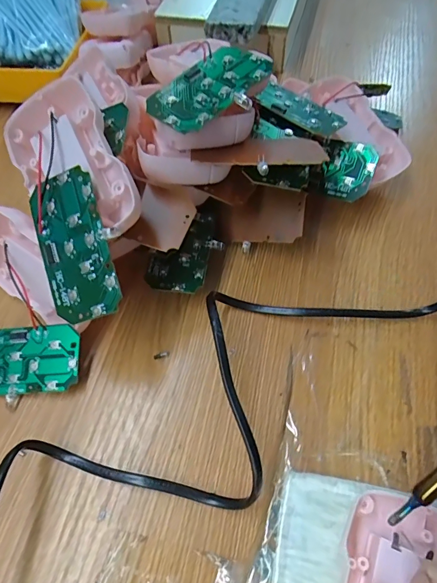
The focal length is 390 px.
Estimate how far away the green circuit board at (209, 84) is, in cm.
20.7
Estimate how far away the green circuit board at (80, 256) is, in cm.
19.1
